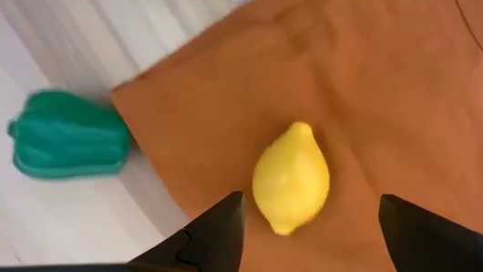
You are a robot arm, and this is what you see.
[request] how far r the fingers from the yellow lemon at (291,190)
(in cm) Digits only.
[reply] 5.2
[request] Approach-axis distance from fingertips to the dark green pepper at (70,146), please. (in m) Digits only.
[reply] 0.049
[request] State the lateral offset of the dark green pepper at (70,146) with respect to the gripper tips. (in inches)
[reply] 4.8 to the left
